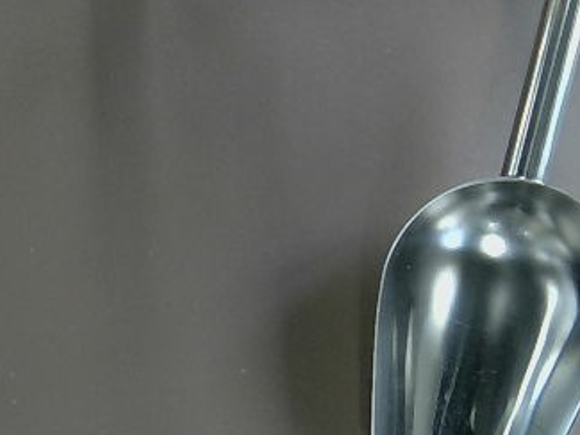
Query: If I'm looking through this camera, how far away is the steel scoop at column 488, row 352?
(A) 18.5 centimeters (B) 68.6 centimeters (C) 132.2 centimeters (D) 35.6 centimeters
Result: D
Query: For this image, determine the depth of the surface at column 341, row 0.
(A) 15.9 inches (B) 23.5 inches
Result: A
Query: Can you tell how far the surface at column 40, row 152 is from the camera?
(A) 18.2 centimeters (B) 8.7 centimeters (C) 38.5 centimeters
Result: C
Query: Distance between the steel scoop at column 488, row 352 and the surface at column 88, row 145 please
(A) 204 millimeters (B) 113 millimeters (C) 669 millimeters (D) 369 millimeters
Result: A
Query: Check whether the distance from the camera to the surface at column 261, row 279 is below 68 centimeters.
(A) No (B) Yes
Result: B
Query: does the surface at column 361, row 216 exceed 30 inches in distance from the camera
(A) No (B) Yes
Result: A
